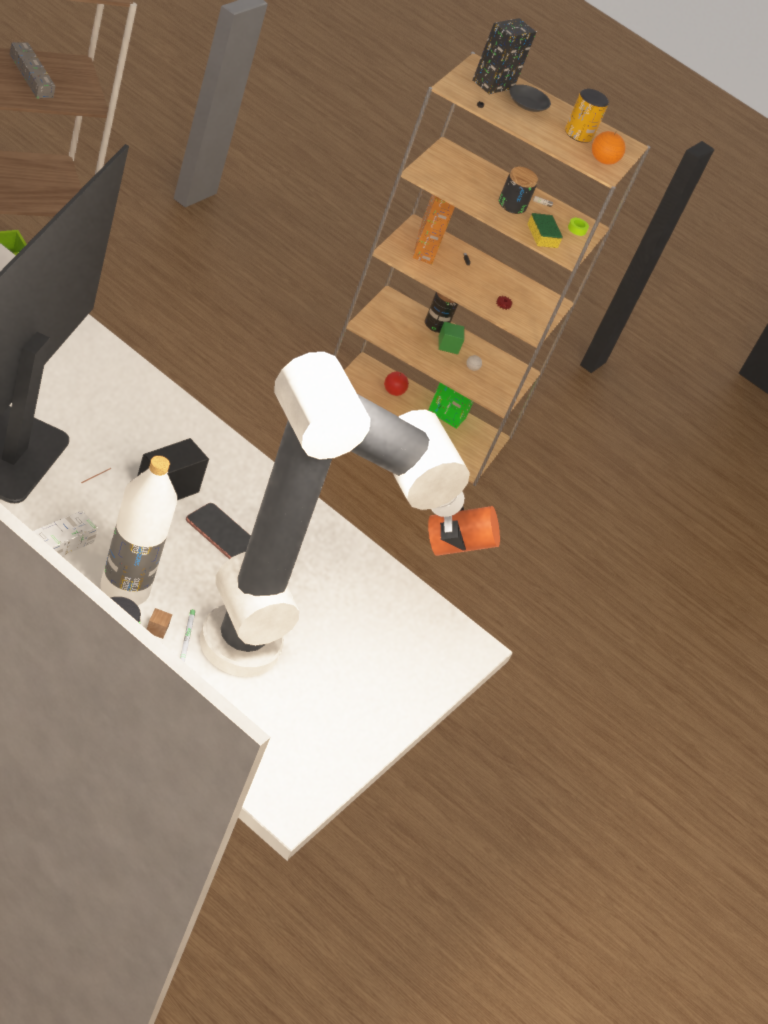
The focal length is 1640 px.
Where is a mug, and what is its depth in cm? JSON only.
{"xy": [471, 529], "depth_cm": 283.3}
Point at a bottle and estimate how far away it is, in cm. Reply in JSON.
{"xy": [140, 534], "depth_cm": 272.1}
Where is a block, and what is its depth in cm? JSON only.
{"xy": [159, 623], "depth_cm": 279.8}
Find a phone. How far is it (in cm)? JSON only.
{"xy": [219, 530], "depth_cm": 302.6}
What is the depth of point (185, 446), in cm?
303.1
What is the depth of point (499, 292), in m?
4.362
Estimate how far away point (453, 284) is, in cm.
432.6
